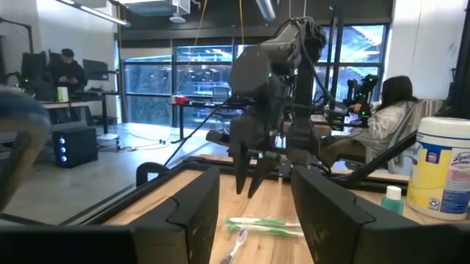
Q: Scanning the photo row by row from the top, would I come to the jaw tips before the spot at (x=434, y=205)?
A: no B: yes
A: B
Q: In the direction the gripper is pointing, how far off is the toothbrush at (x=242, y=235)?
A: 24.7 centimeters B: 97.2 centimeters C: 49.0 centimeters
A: A
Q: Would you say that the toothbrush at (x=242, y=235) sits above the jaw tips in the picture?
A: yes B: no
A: B
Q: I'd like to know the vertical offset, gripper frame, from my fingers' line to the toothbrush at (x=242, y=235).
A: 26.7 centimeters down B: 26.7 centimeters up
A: A
